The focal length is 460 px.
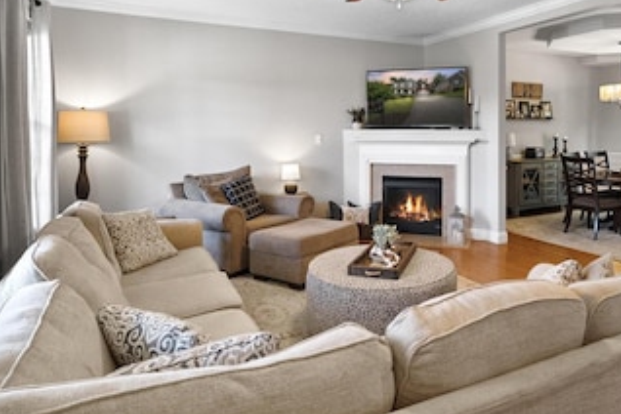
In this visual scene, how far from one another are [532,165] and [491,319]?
20.3 feet

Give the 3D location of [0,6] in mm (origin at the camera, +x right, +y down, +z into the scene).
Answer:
(-1703, -1147, 2664)

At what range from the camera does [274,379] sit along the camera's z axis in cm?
91

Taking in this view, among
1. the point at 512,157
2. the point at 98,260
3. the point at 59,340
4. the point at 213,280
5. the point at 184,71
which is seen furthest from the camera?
the point at 512,157

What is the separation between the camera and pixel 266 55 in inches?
203

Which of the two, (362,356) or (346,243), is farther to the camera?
(346,243)

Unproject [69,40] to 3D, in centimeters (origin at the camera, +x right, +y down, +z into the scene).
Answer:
(-223, -162, 446)

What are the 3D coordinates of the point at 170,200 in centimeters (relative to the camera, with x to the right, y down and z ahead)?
(-126, -12, 457)

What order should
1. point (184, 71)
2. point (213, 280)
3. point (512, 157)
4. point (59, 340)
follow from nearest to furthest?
point (59, 340) < point (213, 280) < point (184, 71) < point (512, 157)

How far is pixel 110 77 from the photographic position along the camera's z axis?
4625 mm

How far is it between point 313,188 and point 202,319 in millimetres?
3563

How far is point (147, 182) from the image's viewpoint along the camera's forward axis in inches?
192

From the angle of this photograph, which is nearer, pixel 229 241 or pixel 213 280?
pixel 213 280

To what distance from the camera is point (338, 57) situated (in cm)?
555

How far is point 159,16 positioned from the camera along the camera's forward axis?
4.66 metres

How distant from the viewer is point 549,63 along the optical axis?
684 centimetres

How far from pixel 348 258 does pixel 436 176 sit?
105 inches

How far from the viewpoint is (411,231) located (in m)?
5.60

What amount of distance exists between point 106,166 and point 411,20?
3531 millimetres

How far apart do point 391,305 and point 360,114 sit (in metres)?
3.47

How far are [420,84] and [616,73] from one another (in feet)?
13.6

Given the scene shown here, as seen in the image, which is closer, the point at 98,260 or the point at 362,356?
the point at 362,356

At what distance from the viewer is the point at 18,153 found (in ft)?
9.39
